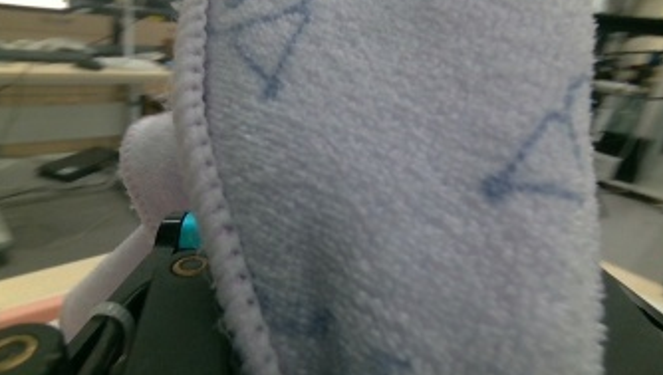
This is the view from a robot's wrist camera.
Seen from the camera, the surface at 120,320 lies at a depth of 7.2 cm.
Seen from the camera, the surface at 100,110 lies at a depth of 180.8 cm.
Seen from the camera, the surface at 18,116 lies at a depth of 162.9 cm.
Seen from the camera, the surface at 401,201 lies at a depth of 6.1 cm.
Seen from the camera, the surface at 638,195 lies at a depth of 303.1 cm.
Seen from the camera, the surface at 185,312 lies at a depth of 6.9 cm.
